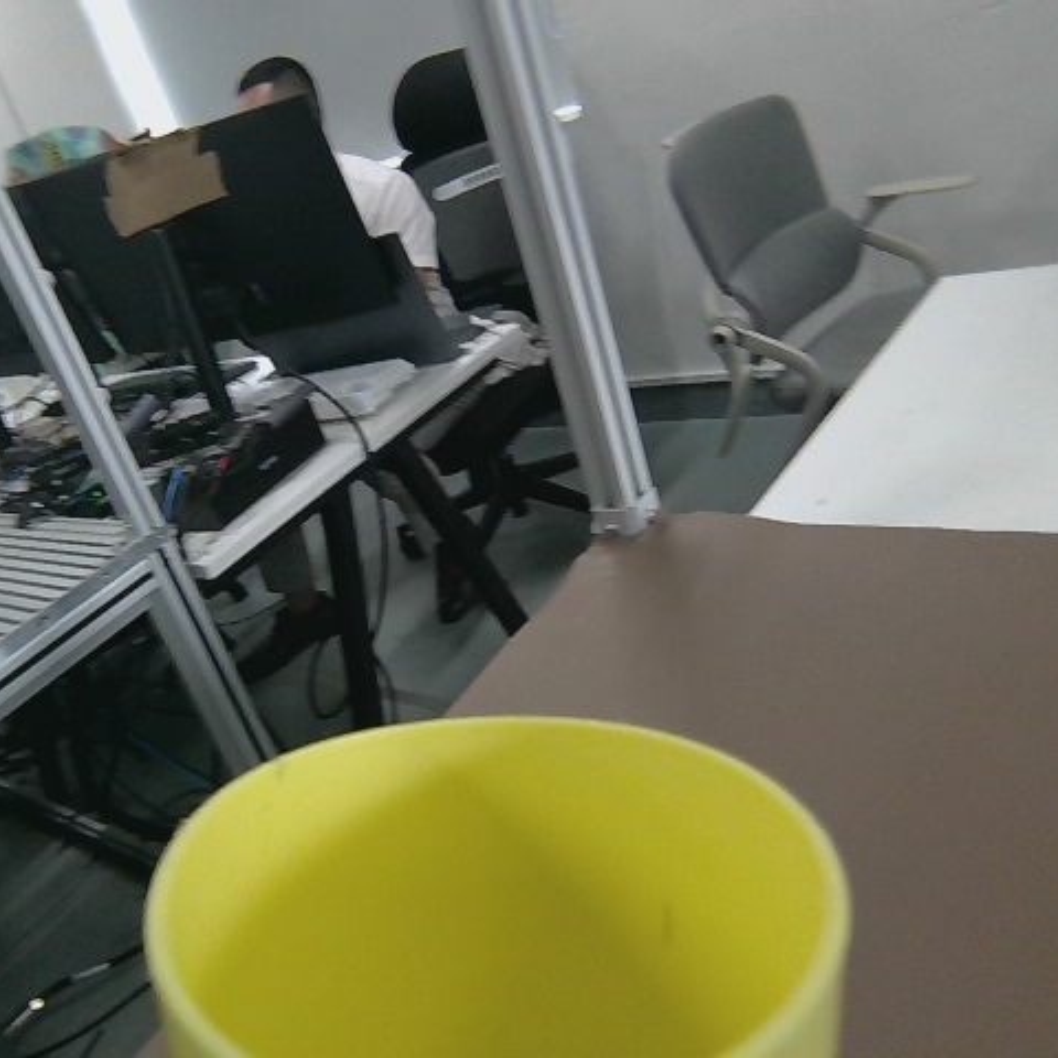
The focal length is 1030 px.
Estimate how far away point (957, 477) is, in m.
0.982
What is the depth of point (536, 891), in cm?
15.0
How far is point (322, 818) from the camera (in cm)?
14.3
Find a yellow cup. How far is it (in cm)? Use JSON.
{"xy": [490, 887], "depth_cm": 15.1}
